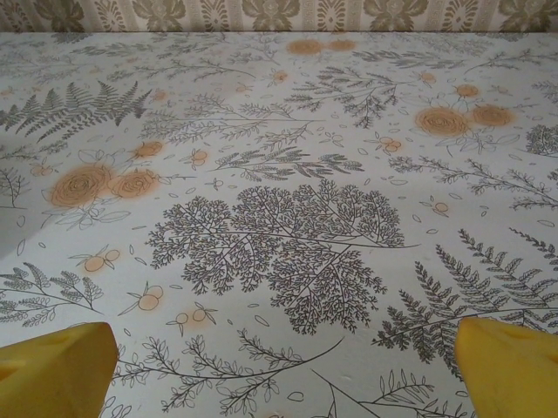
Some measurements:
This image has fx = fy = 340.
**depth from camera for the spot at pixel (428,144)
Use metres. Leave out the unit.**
0.256

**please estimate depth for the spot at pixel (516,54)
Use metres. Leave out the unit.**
0.337

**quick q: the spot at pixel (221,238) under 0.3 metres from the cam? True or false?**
true

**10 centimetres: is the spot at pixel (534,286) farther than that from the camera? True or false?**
true

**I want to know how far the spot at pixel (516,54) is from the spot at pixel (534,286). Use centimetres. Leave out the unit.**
27.3

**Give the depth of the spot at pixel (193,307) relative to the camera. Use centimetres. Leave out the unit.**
18.1

